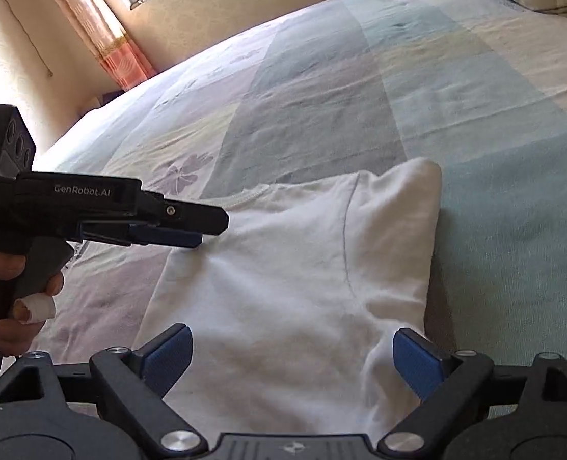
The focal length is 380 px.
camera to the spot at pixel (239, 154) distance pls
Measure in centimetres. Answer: 49.0
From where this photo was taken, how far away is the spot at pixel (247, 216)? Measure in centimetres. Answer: 33.4
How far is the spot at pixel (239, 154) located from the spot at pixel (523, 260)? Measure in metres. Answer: 0.372
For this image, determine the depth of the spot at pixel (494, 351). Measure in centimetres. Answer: 17.6
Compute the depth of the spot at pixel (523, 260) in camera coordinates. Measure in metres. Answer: 0.204
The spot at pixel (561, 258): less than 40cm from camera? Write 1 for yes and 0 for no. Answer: 1
